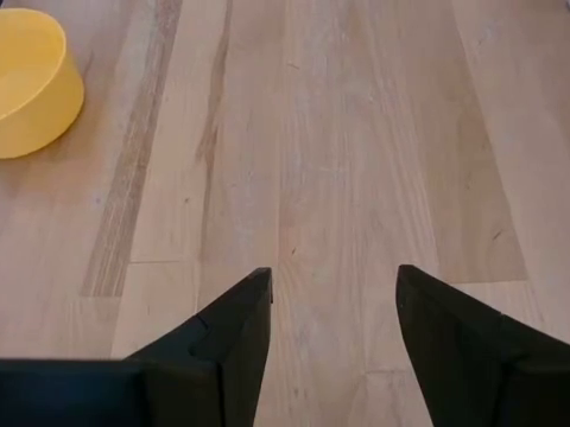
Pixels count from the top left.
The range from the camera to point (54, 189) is 27.2 cm.
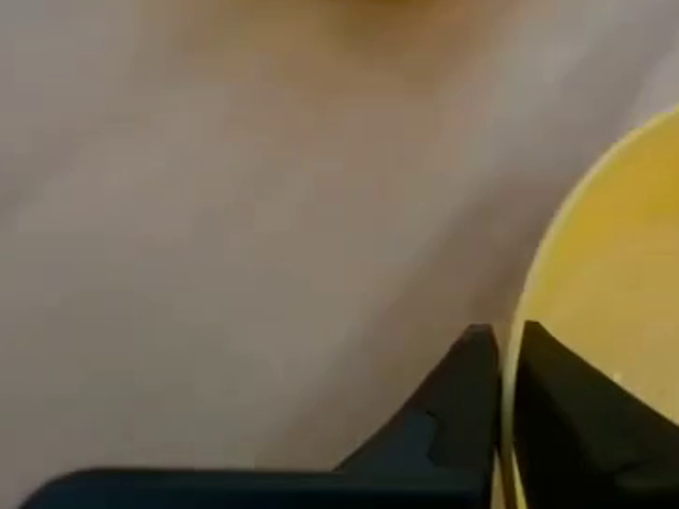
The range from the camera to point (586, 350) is 12.8 cm.
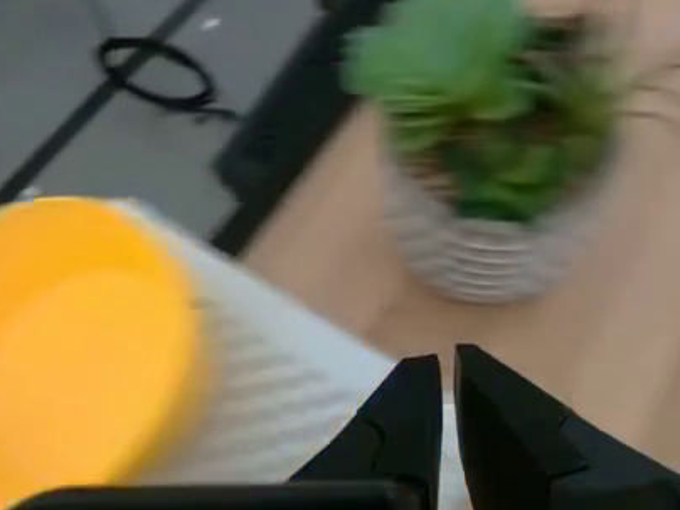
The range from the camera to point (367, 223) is 41.3 cm.
